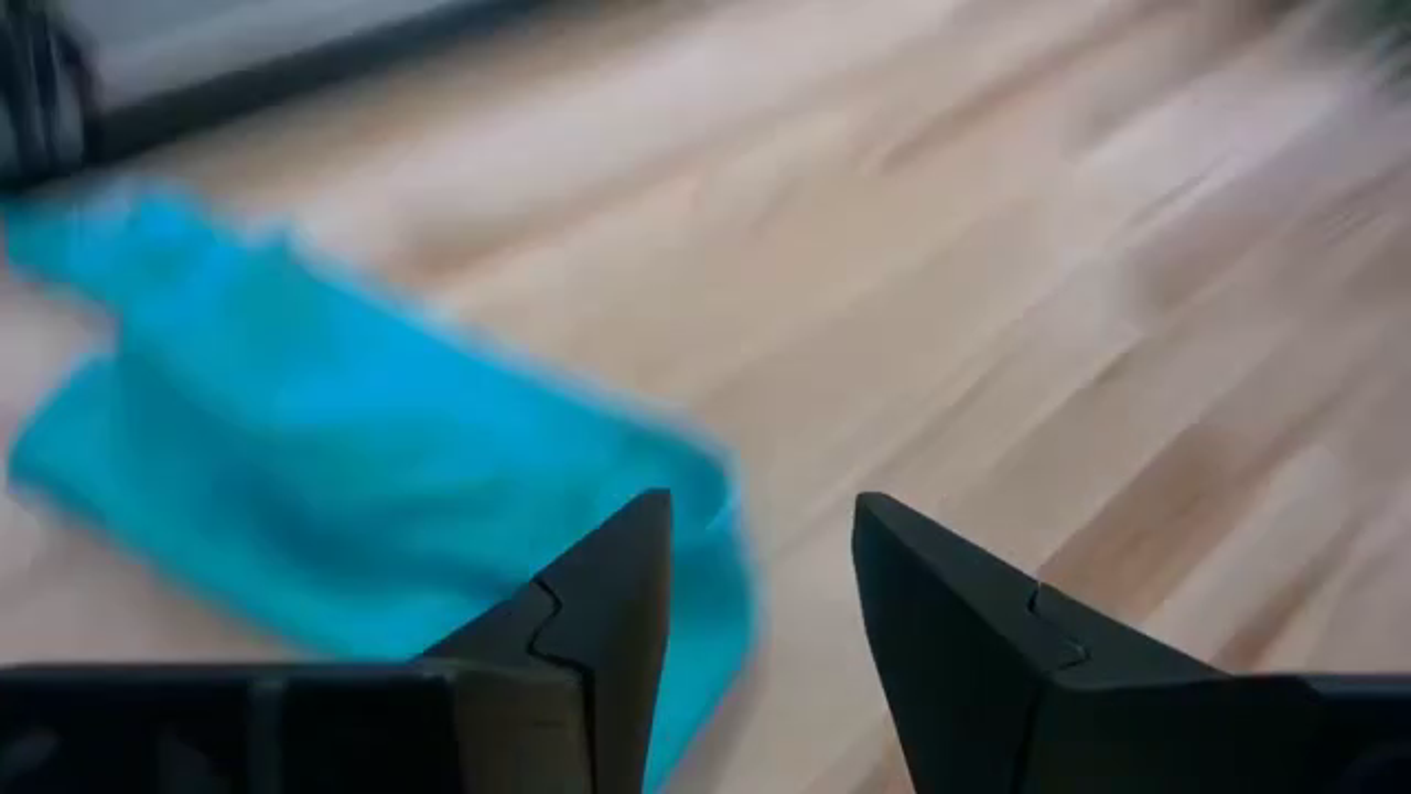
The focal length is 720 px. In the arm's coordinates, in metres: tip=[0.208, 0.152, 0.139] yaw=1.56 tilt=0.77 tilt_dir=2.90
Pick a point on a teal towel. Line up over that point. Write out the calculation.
Teal towel: at (349, 470)
Going straight down, the gripper lands at: (645, 623)
Offset right in the image ≈ -0.099 m
Offset up in the image ≈ 0.043 m
Image right, in the arm's axes = (cos(yaw), sin(yaw)) = (cos(1.56), sin(1.56)) = (0.011, 1.000)
Image up, in the arm's axes = (-sin(yaw), cos(yaw)) = (-1.000, 0.011)
Move = offset right × image right + offset up × image up = -0.099 × (0.011, 1.000) + 0.043 × (-1.000, 0.011) = (-0.044, -0.099) m
Goal = tip + move = (0.208, 0.152) + (-0.044, -0.099) = (0.164, 0.053) m
Length of the move = √((-0.044)² + (-0.099)²) = 0.108 m
Lined up before the move (within 0.02 m)? 0.108 ≥ 0.02, so no
